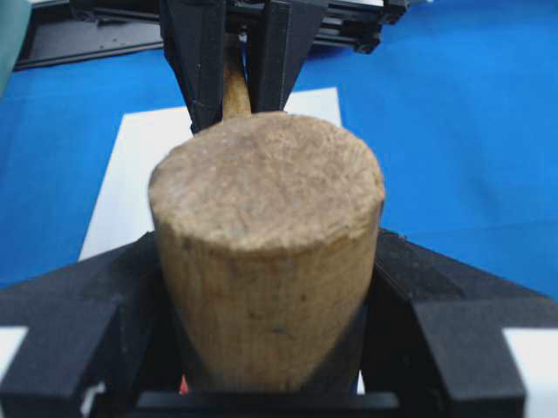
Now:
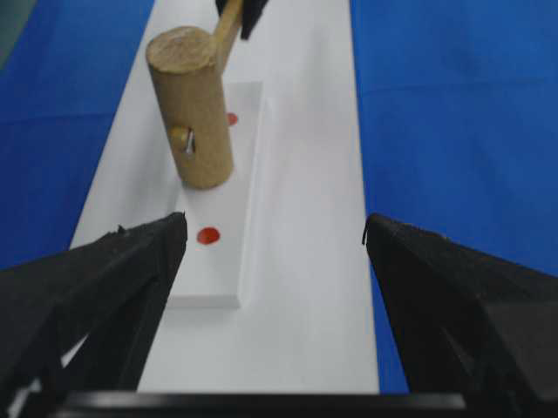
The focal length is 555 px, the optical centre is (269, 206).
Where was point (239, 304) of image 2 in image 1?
out of view
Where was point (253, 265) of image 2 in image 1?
out of view
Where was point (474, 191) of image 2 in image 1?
hidden
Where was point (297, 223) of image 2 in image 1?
out of view
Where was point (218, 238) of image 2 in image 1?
out of view
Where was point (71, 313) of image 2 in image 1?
on the gripper
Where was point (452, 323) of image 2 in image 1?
on the gripper
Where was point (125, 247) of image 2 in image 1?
on the gripper
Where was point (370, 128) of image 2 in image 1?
hidden
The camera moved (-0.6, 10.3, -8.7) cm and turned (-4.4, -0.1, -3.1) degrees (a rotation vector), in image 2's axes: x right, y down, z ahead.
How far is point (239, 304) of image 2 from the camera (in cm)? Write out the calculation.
In image 1: out of view, so can't triangulate
Estimated depth ≈ 37.5 cm
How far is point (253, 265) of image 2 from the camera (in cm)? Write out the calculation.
In image 1: out of view, so can't triangulate
Estimated depth ≈ 40.4 cm
